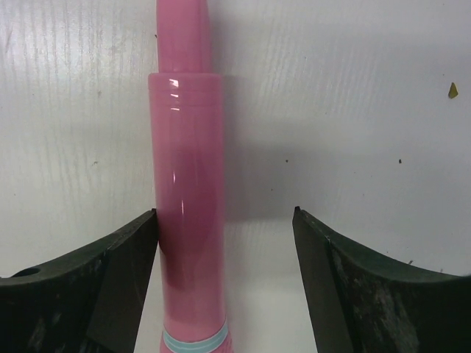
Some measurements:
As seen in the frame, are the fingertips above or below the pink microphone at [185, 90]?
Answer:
below
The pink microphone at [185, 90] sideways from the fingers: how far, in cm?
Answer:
left 1.5
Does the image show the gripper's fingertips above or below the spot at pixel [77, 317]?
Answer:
above
